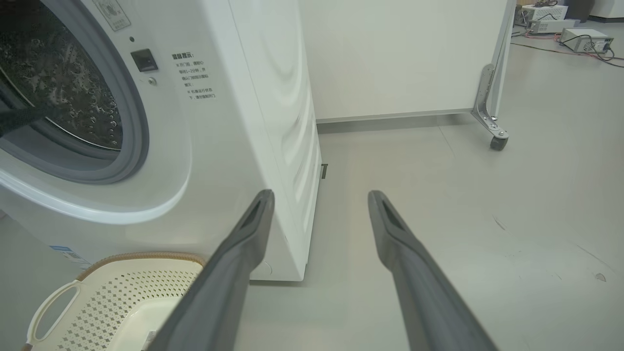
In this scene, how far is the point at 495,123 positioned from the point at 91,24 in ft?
3.352

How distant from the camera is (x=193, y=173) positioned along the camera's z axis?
0.316 m

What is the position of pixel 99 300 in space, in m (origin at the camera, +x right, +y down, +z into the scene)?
(-0.417, 0.249, 0.456)

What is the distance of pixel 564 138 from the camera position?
756 mm

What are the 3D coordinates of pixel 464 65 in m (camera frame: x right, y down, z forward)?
(0.499, -0.354, 0.762)

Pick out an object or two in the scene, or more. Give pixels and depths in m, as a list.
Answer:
- white panel (399, 59): 0.757 m
- washing machine (219, 122): 0.264 m
- caster (498, 142): 0.755 m
- basket (122, 293): 0.489 m

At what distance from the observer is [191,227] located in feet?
1.295

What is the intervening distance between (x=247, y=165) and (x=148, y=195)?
0.203 m

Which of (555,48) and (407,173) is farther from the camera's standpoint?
(555,48)

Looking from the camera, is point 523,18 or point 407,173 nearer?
point 407,173

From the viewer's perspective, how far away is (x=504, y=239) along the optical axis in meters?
0.527

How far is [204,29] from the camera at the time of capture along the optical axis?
0.676ft

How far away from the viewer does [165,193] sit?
371 millimetres

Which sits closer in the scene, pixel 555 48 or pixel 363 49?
pixel 363 49

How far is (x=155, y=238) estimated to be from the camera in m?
0.430

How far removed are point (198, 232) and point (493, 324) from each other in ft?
1.763

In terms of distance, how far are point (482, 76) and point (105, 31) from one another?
0.969m

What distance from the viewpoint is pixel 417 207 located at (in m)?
0.635
